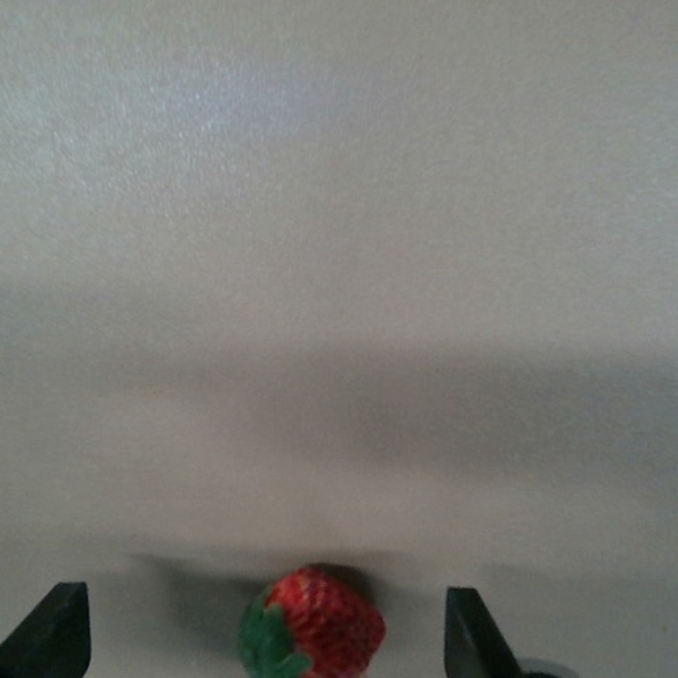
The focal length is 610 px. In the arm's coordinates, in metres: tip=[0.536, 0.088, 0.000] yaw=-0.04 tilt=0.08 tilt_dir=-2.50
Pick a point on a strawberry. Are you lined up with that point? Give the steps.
Strawberry: at (311, 634)
Going straight down, the gripper lands at: (273, 600)
Offset right in the image ~ 0.011 m
Offset up in the image ~ 0.000 m
Image right, in the arm's axes = (cos(yaw), sin(yaw)) = (cos(-0.04), sin(-0.04)) = (0.999, -0.040)
Image up, in the arm's axes = (-sin(yaw), cos(yaw)) = (0.040, 0.999)
Move = offset right * image right + offset up * image up = 0.011 * (0.999, -0.040) + 0.000 * (0.040, 0.999) = (0.011, 0.000) m
New position = tip + move = (0.536, 0.088) + (0.011, 0.000) = (0.547, 0.088) m
Distance to move = sqrt(0.011**2 + 0.000**2) = 0.011 m
Lined up (within 0.02 m)? 0.011 < 0.02, so yes
